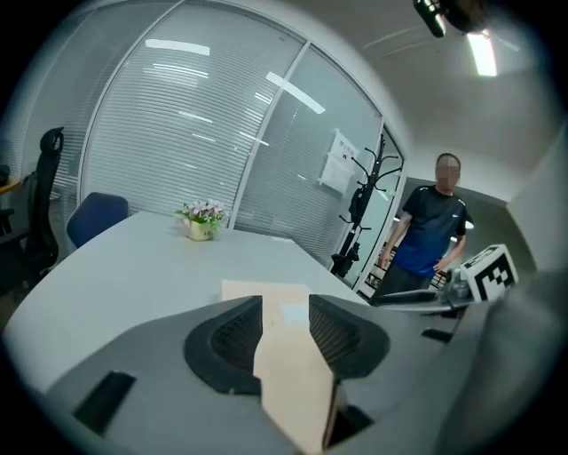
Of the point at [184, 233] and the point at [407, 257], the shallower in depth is the point at [184, 233].
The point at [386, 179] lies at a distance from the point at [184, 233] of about two hundred nine centimetres.
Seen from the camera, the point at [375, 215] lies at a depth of one hundred fifty-three centimetres.
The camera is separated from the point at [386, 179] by one hundred forty-four centimetres.
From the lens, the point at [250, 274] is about forty-three centimetres away.
